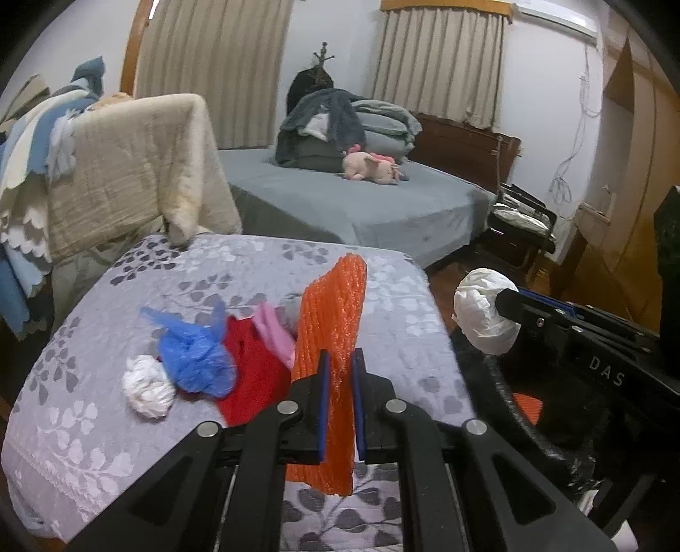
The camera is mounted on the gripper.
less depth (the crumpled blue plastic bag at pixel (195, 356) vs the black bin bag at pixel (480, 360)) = crumpled blue plastic bag
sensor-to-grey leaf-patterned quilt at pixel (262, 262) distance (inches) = 16.3
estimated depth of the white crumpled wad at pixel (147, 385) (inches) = 6.7
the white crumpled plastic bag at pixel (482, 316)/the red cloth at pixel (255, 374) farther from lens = red cloth
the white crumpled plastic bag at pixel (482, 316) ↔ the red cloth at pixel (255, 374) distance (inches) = 7.3
